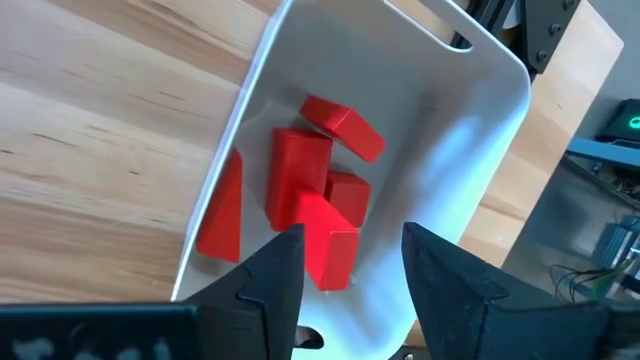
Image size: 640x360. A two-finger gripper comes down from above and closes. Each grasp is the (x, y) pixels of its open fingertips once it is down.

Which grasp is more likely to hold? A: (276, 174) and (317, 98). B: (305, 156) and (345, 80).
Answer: B

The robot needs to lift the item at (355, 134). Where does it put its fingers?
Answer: [[317, 151], [358, 102]]

